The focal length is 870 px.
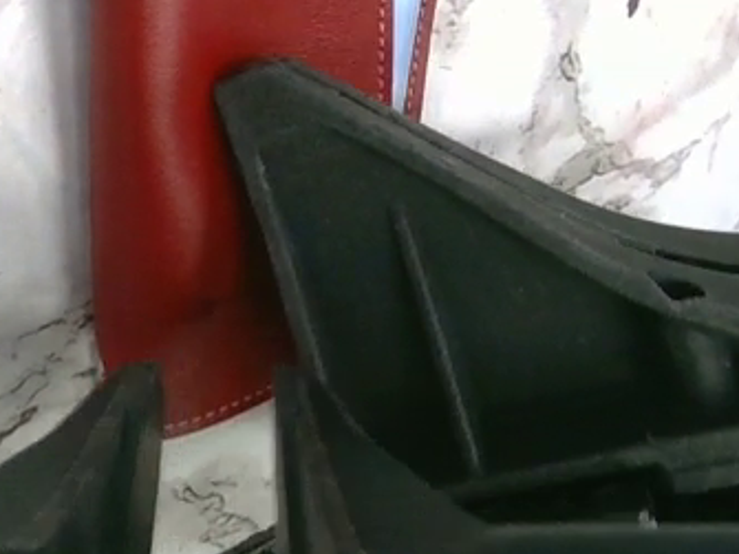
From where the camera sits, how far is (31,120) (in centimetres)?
14.3

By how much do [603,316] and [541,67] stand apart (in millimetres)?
117

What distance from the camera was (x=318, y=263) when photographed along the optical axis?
0.16m

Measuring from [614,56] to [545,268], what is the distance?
0.15m

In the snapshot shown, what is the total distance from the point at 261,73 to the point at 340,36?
0.02 metres

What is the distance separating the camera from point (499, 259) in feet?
0.52

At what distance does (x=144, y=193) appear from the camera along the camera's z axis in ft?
0.50

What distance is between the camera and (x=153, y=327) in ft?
0.56

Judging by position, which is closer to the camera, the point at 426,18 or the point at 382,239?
the point at 382,239

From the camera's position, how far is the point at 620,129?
302mm

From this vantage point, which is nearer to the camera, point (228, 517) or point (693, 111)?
point (228, 517)

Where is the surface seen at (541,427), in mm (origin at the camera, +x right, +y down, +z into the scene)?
(30, 26, 157)

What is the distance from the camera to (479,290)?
0.16m

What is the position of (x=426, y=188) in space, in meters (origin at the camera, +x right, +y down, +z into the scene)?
(0.010, -0.016, 0.159)

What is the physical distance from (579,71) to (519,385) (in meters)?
0.14

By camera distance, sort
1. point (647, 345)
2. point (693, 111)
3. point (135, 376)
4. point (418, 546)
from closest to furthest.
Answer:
point (418, 546)
point (135, 376)
point (647, 345)
point (693, 111)

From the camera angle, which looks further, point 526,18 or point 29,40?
point 526,18

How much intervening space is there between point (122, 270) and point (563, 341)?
8.2cm

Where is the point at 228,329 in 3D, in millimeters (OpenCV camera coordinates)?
(-30, 11, 180)

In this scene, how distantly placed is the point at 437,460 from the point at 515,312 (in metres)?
0.03

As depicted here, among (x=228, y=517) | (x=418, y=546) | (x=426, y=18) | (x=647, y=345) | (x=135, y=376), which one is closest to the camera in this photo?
(x=418, y=546)

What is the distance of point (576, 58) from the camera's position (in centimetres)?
26.4

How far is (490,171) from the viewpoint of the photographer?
167 mm
